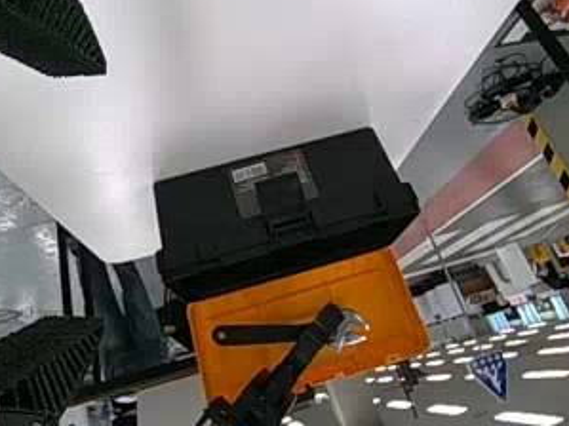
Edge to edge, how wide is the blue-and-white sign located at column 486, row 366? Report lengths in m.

0.383 m wide.

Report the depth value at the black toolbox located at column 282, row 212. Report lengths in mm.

Around 538 mm.

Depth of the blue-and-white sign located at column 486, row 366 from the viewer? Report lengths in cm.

422.4 cm, roughly.

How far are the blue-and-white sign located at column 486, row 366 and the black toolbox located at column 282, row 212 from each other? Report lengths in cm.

Best guess: 468.5 cm.

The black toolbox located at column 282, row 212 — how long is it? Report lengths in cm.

around 32.8 cm

